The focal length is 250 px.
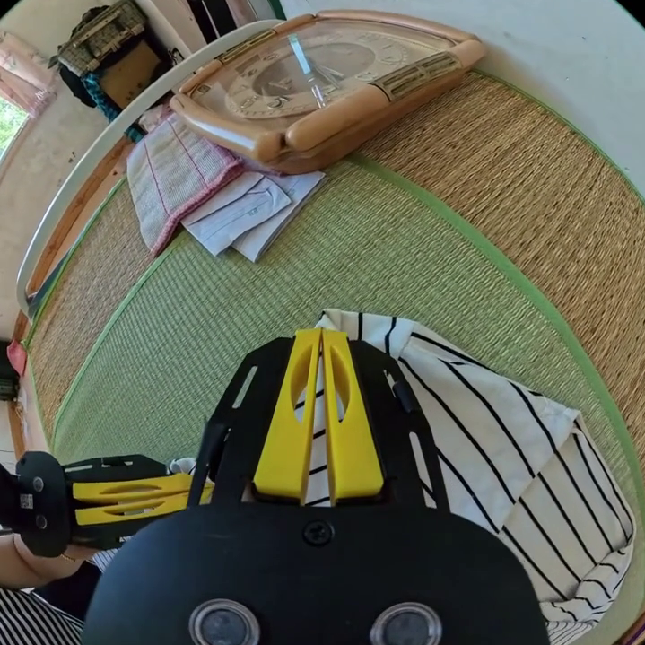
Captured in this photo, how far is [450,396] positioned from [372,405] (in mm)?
122

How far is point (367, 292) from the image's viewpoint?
210mm

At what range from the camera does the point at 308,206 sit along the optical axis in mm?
244

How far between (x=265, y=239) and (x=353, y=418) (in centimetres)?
21.1

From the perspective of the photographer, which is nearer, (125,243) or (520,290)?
(520,290)

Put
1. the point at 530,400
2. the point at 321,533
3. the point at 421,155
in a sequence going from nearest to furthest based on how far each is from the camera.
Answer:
the point at 321,533 → the point at 530,400 → the point at 421,155

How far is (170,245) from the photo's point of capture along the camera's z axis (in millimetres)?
289

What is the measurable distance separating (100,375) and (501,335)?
1.629ft

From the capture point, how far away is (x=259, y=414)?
0.07m

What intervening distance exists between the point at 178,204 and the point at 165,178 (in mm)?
87

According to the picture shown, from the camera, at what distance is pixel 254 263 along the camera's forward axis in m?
0.25

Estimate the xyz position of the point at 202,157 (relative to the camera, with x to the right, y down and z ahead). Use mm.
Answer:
(-171, -240, 297)

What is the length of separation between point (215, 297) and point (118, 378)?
0.19m

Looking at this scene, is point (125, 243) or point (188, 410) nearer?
point (188, 410)

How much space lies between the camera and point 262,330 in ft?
0.76

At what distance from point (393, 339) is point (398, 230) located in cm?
10.0

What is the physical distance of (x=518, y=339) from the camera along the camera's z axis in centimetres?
16.8

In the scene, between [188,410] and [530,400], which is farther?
[188,410]

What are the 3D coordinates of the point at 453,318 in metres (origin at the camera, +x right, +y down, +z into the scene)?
(0.105, -0.005, 0.188)

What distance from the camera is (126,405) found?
26.2cm

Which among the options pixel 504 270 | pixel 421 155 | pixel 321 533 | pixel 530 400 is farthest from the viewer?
pixel 421 155

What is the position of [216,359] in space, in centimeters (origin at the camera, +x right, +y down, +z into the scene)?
(-10.7, 3.6, 24.0)

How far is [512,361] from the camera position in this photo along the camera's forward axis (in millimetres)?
166
